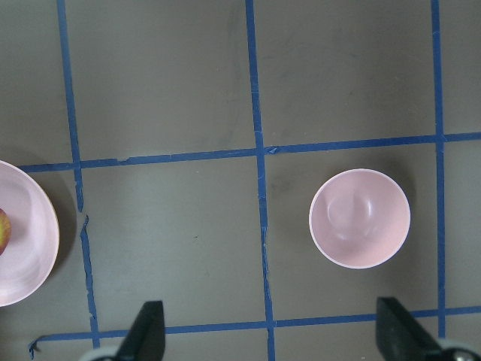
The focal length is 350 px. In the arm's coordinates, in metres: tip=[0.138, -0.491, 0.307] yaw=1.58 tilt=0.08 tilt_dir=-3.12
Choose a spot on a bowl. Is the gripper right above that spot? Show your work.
Bowl: at (361, 219)
Spot straight below the gripper: (253, 219)
Offset right in the picture ≈ 0.141 m
Offset up in the picture ≈ -0.002 m
Picture right, in the arm's axes = (cos(yaw), sin(yaw)) = (cos(1.58), sin(1.58)) = (-0.009, 1.000)
Picture up, in the arm's axes = (-sin(yaw), cos(yaw)) = (-1.000, -0.009)
Move = offset right × picture right + offset up × picture up = 0.141 × (-0.009, 1.000) + (-0.002) × (-1.000, -0.009) = (0.001, 0.141) m
Goal = tip + move = (0.138, -0.491) + (0.001, 0.141) = (0.139, -0.350) m
Length of the move = √(0.001² + 0.141²) = 0.141 m
Lined up (within 0.02 m)? 0.141 ≥ 0.02, so no
